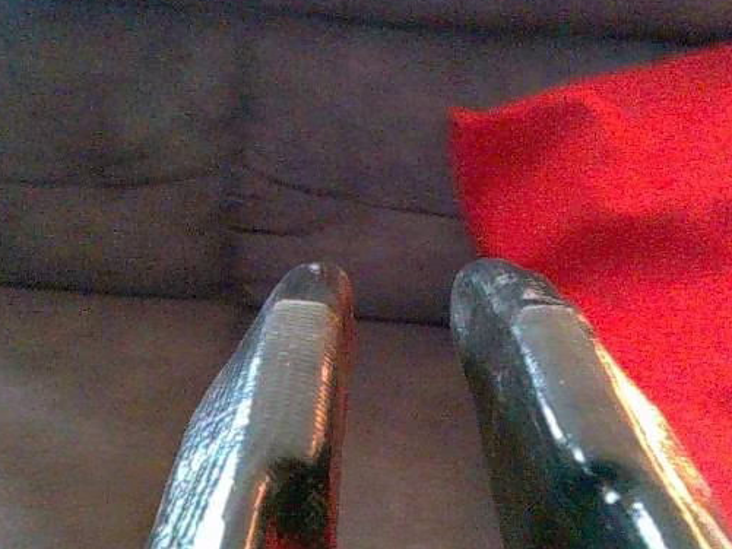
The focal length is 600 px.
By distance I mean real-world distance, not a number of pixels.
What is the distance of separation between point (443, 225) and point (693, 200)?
0.226 metres

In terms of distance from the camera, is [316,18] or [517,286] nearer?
[517,286]

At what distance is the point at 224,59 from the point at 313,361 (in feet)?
1.928

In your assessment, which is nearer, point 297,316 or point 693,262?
point 297,316

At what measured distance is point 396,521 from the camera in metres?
0.443

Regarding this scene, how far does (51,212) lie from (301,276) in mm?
619

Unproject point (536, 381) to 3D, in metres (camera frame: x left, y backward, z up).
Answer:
(-0.018, -0.063, -0.011)

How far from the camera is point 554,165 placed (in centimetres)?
53.9

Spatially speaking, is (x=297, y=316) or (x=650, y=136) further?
(x=650, y=136)

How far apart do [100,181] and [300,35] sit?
0.254 metres

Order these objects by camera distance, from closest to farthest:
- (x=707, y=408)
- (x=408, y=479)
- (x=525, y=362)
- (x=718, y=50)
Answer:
1. (x=525, y=362)
2. (x=707, y=408)
3. (x=408, y=479)
4. (x=718, y=50)

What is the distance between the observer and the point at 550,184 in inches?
21.16

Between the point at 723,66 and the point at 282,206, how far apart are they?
1.469 ft

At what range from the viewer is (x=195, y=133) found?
60.5 cm

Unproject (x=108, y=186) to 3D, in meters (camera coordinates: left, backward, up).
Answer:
(0.266, -0.609, 0.092)

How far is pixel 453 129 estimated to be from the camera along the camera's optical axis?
0.568m

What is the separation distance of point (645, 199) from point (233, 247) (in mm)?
411

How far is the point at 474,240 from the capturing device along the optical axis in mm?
591

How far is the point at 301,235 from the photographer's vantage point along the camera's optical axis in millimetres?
631

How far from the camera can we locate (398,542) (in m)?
0.430

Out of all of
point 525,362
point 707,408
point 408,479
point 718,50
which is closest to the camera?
point 525,362

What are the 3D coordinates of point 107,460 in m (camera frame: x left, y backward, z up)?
(0.203, -0.470, -0.146)

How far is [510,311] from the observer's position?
2.91 inches
